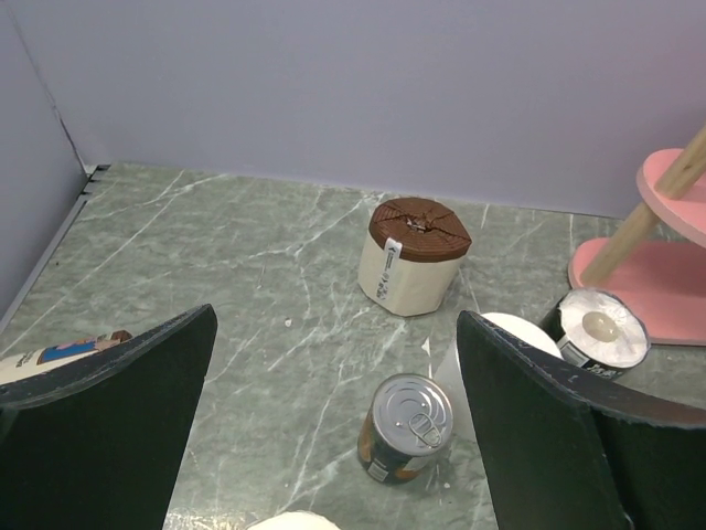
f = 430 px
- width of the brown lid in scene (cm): 11.9
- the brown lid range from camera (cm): 50.9
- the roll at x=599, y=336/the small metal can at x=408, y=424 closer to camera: small metal can
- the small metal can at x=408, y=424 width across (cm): 7.0
